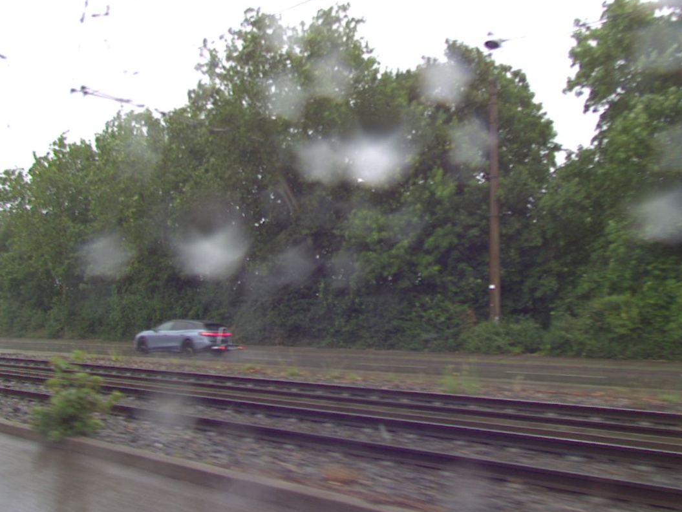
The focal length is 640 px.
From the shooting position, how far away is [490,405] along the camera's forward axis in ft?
35.0

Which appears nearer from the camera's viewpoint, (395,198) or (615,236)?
(615,236)

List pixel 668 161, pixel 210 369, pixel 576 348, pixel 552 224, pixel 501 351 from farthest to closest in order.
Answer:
pixel 552 224 > pixel 501 351 > pixel 576 348 > pixel 668 161 > pixel 210 369

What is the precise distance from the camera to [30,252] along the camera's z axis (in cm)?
4754

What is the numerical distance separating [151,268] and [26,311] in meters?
18.0

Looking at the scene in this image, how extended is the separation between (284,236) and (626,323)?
53.5 ft

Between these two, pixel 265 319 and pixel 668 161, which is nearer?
pixel 668 161

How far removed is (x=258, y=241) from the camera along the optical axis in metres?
37.1

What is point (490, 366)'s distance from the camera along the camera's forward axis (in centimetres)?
2366

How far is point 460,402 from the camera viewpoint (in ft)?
36.1

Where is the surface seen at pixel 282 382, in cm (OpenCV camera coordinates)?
(-135, 284, 1472)

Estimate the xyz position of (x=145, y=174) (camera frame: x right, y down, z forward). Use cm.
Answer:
(-1192, -481, 3924)

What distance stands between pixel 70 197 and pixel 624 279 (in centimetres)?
3899

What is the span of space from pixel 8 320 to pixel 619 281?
4816 cm

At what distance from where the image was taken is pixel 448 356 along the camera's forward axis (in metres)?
28.3

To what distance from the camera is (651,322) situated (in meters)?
23.7

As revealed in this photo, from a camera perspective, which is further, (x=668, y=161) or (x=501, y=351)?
(x=501, y=351)

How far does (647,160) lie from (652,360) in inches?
284

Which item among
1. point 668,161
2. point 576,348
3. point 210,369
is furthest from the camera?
point 576,348

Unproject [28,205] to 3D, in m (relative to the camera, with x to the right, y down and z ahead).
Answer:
(-23.20, -3.62, 47.54)

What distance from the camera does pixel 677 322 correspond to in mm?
23243

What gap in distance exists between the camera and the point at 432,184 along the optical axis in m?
29.7

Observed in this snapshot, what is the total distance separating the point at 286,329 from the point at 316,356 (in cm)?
564
